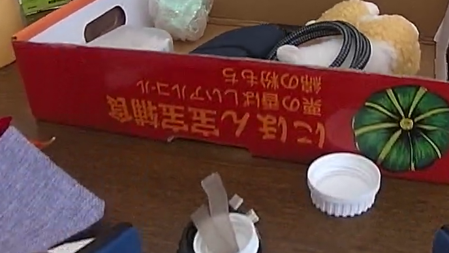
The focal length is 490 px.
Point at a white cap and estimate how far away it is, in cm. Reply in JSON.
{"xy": [343, 176], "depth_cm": 27.5}
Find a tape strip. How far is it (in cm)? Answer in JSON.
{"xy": [222, 241], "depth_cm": 22.0}
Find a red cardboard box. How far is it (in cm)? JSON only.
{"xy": [248, 114], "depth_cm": 29.7}
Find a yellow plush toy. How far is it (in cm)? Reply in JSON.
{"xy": [382, 32], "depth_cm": 35.5}
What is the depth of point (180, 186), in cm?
29.1
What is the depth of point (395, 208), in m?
0.272
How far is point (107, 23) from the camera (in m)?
0.434
